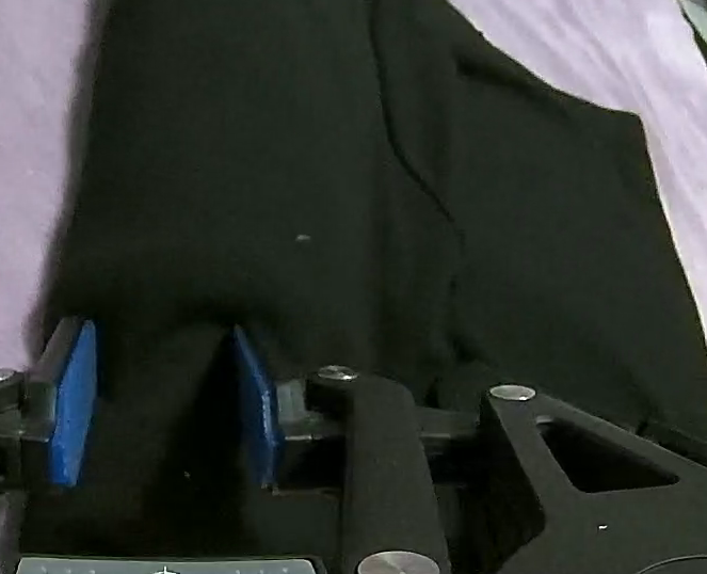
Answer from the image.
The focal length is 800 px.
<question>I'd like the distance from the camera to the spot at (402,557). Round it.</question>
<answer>That's 7 cm.</answer>
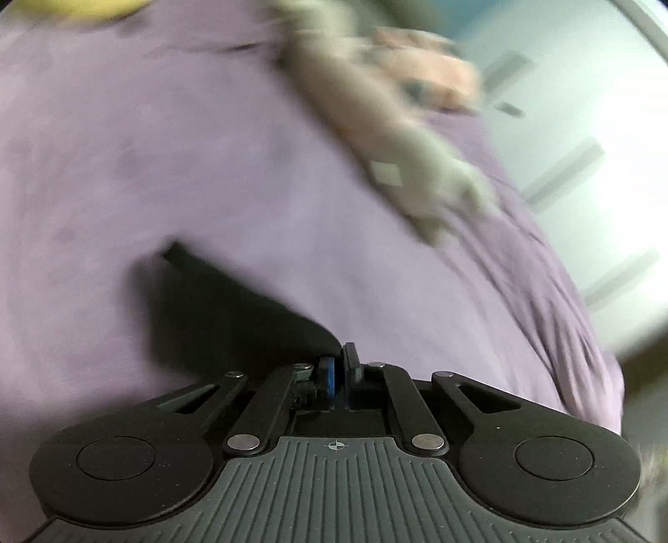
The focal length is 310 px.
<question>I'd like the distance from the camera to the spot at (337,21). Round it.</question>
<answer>That's 51 cm.</answer>
